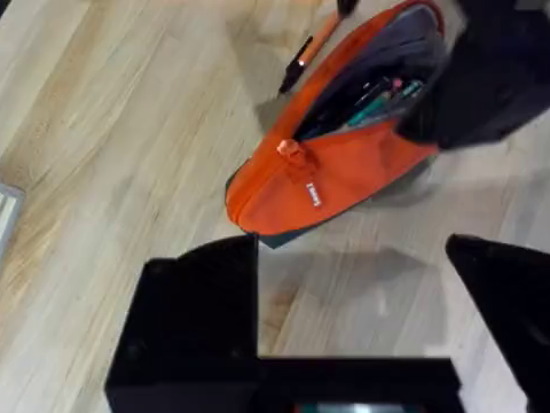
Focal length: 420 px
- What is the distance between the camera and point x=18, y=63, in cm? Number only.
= 42.8
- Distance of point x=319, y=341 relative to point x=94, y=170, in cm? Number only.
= 26.2
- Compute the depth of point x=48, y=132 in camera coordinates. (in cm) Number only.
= 40.9
